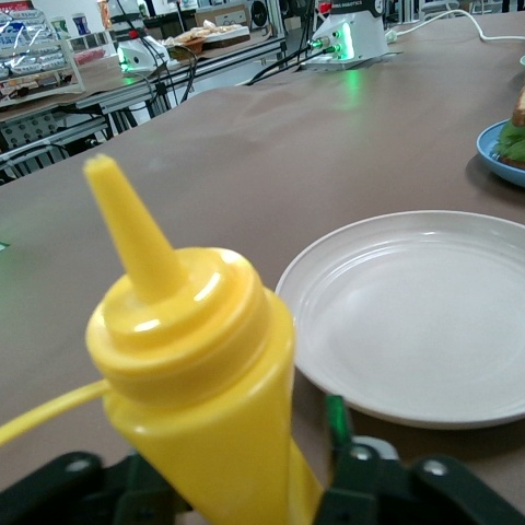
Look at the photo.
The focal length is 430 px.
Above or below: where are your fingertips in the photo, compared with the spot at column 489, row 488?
Above
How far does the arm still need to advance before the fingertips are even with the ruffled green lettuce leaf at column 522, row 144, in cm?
27.0 cm
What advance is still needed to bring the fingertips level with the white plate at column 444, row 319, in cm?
11.0 cm
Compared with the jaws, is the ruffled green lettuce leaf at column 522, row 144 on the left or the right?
Right
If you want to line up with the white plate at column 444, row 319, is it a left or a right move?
Right
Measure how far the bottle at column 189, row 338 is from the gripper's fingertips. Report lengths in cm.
10.2 cm
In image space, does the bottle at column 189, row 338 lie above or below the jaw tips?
Above
